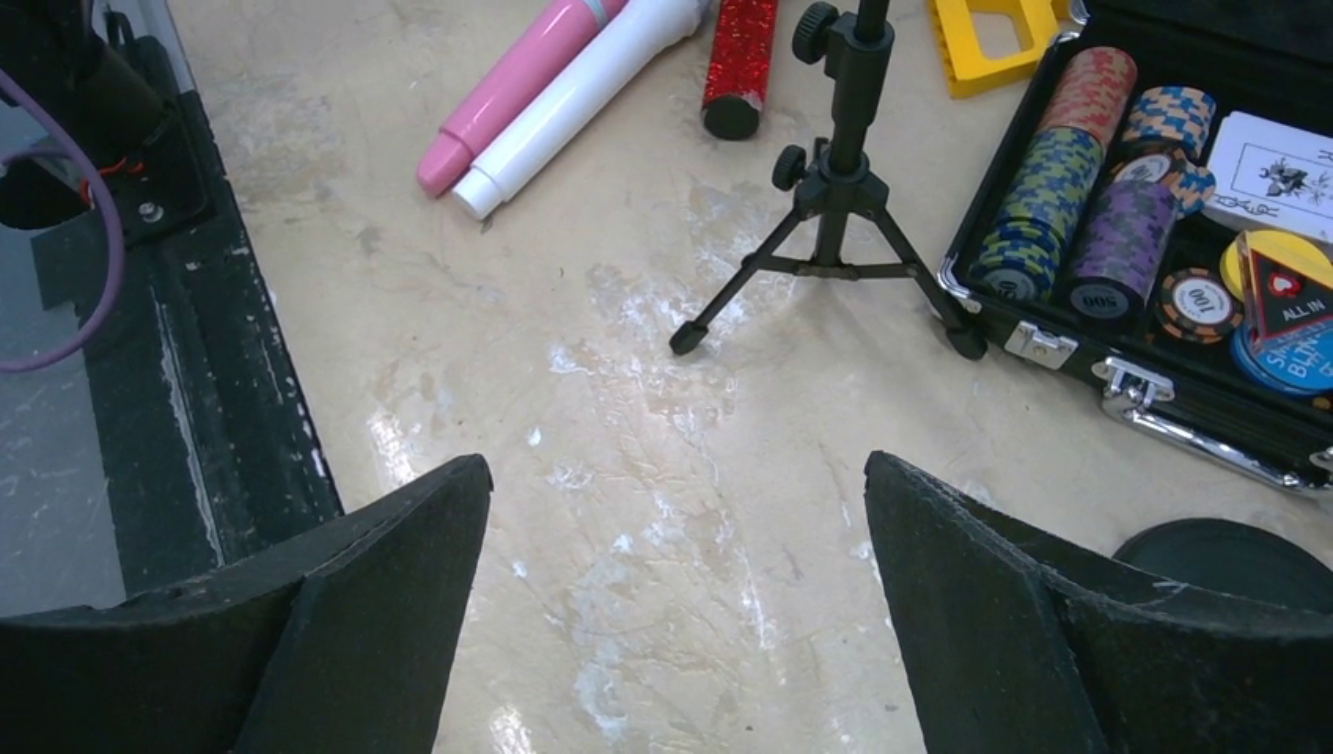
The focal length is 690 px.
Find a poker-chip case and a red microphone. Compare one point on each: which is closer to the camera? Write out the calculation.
Poker-chip case: at (1247, 51), depth ≈ 38.5 cm
Red microphone: at (752, 54), depth ≈ 42.4 cm
Compare the depths: 38.5 < 42.4
Closer: poker-chip case
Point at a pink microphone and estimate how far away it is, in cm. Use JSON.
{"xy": [525, 82], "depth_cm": 43.8}
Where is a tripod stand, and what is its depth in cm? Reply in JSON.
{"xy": [844, 38], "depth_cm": 24.5}
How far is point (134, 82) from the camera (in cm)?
45.0
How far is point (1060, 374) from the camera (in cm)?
35.9
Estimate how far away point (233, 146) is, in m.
0.48
